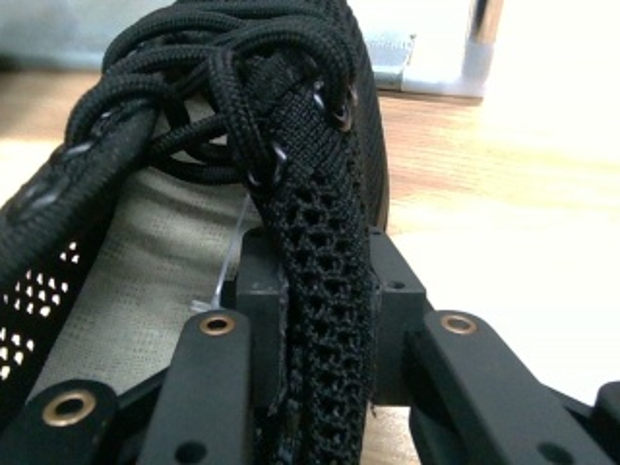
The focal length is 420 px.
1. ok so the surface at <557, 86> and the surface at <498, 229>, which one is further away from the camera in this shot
That would be the surface at <557, 86>.
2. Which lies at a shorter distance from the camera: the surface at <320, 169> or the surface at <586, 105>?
The surface at <320, 169> is closest.
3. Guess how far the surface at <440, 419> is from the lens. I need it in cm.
Approximately 6.9 cm.
